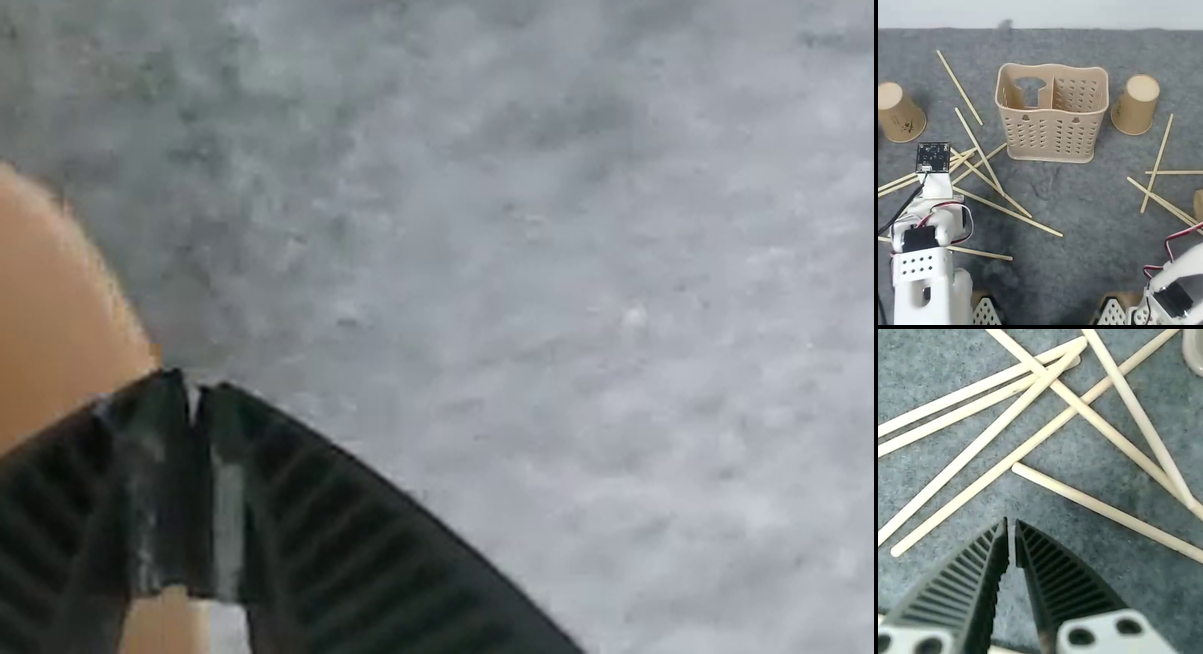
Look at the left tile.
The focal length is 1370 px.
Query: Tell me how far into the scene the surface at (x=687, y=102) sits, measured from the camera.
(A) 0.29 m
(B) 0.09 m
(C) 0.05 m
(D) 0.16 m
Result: (D)
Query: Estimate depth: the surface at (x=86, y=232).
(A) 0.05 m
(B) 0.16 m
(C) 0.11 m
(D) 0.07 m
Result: (B)
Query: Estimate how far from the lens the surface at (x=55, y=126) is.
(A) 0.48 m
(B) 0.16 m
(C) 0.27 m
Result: (B)
